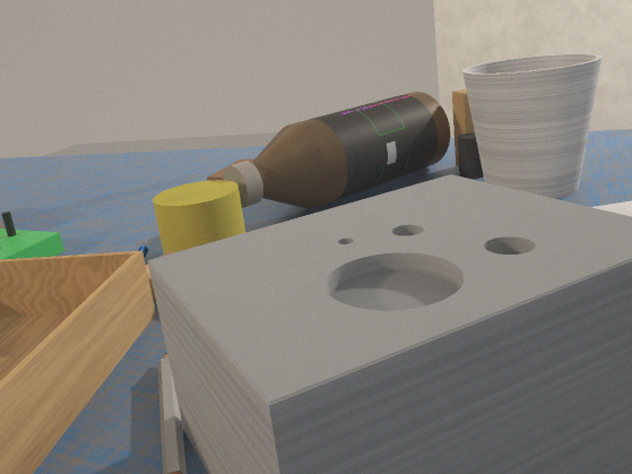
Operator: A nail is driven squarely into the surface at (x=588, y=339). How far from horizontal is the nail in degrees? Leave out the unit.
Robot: 0
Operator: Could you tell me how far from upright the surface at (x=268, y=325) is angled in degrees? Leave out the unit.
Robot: 90
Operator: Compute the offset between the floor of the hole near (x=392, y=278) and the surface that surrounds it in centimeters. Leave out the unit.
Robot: 0.6
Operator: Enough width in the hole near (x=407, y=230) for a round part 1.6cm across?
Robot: No
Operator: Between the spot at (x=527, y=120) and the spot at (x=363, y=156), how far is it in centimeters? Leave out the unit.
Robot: 11.0
